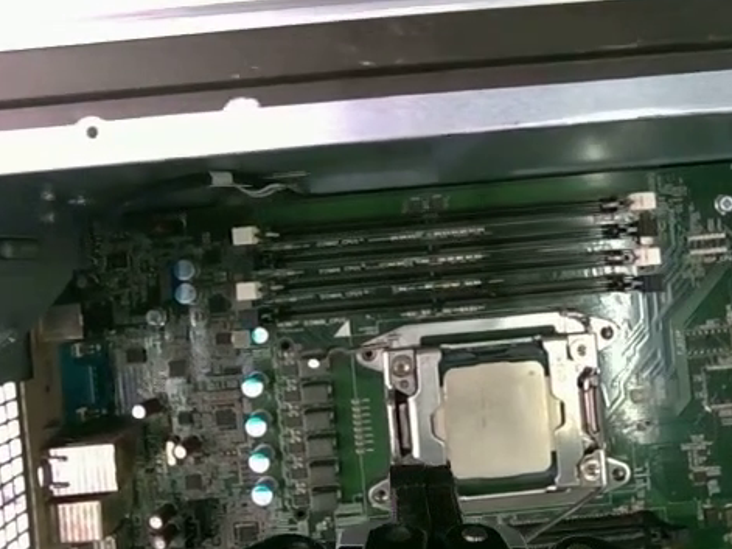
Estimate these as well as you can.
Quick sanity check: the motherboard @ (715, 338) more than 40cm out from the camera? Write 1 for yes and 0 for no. 0
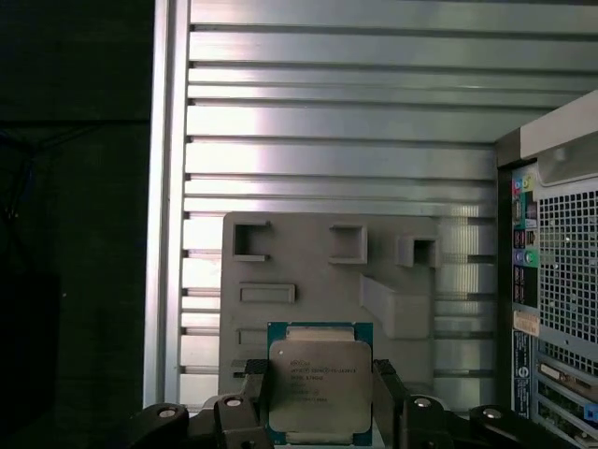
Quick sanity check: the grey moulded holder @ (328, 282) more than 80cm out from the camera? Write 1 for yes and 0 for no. 0
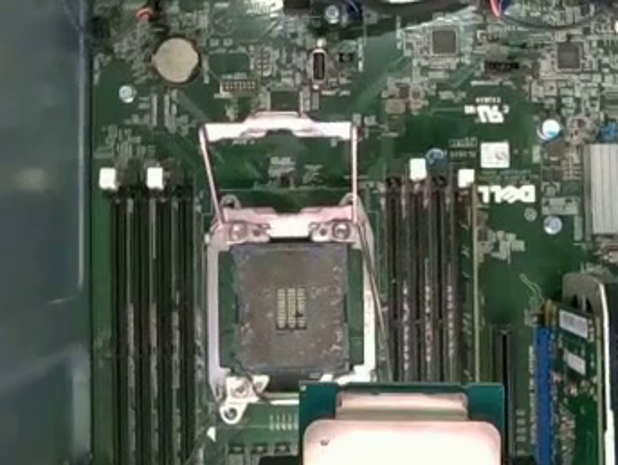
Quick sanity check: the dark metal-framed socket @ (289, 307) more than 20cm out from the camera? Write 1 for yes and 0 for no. 1
